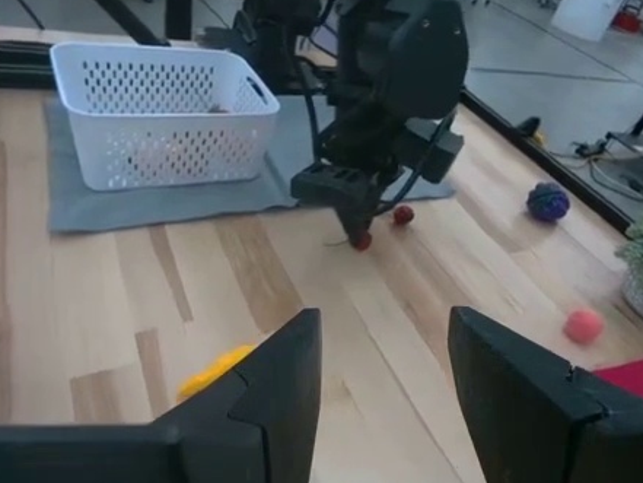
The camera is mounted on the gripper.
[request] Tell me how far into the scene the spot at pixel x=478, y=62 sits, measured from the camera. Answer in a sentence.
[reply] The distance between the lens and the spot at pixel x=478, y=62 is 159.7 inches.
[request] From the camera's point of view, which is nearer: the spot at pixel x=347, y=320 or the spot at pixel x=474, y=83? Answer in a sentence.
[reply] Of the spot at pixel x=347, y=320 and the spot at pixel x=474, y=83, the camera is closer to the spot at pixel x=347, y=320.
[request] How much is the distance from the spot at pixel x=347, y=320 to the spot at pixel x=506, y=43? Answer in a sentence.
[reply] In the real scene, the spot at pixel x=347, y=320 and the spot at pixel x=506, y=43 are separated by 206.9 inches, point to point.
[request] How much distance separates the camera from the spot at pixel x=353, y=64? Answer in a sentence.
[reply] The range from the camera to the spot at pixel x=353, y=64 is 14.6 inches.
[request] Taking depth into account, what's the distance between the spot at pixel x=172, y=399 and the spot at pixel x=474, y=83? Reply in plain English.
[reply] Straight-line distance, the spot at pixel x=172, y=399 to the spot at pixel x=474, y=83: 150.4 inches.
